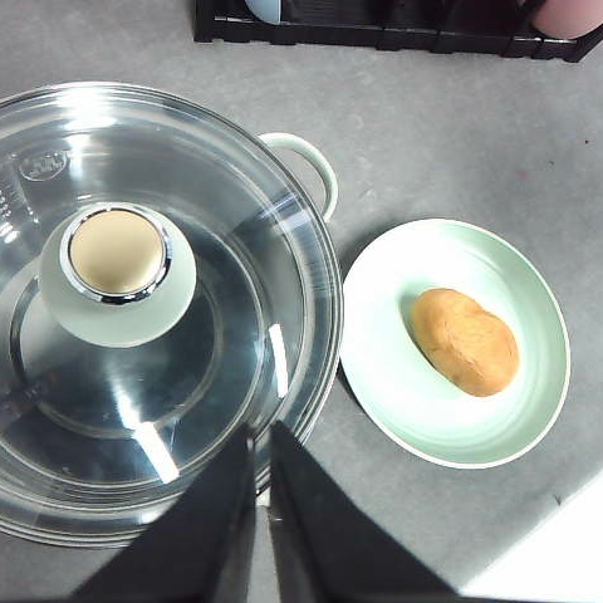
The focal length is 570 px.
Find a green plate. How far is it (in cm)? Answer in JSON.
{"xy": [452, 427], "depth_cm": 46.5}
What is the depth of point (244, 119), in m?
0.504
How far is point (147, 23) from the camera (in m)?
0.512
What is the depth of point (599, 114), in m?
0.595
